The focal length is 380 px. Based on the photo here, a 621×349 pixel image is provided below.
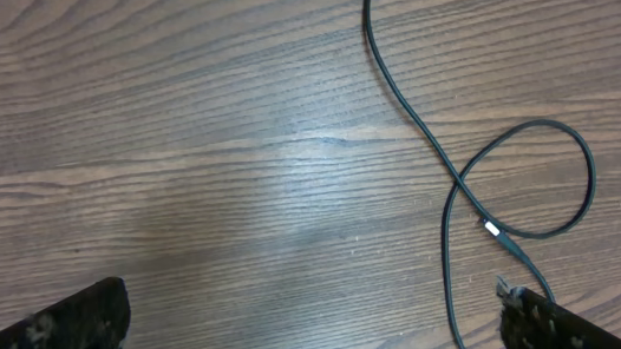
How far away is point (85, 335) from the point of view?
0.080m

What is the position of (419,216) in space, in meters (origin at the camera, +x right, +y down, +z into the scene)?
(0.085, 0.033, 0.298)

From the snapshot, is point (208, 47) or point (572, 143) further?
point (572, 143)

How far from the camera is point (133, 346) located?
26.9 centimetres

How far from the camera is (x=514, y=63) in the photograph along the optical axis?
12.38 inches

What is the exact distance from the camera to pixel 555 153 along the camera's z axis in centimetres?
31.5

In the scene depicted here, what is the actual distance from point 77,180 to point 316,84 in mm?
183

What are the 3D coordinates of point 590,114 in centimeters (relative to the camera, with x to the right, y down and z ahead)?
(24.3, -5.2, 32.1)

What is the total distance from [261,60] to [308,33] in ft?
0.140

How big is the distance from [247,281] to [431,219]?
0.148 m

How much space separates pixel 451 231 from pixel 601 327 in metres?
0.157

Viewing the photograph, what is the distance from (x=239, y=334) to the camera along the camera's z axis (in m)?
0.278

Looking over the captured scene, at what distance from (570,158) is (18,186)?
423 mm

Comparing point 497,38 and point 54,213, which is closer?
point 54,213

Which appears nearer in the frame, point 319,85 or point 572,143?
point 319,85

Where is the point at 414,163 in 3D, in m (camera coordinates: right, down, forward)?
(0.082, -0.009, 0.300)

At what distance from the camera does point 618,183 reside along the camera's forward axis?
32.2cm

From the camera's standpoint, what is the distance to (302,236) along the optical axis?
0.286 metres

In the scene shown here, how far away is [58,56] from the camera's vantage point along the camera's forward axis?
270mm

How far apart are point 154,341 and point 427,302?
202mm

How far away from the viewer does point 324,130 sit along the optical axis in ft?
0.957
